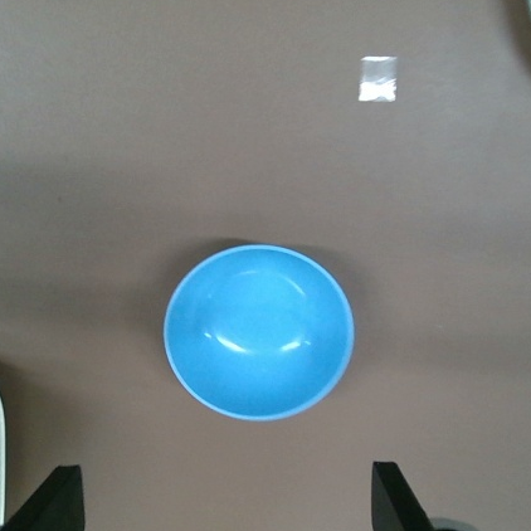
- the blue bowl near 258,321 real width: 5.6in.
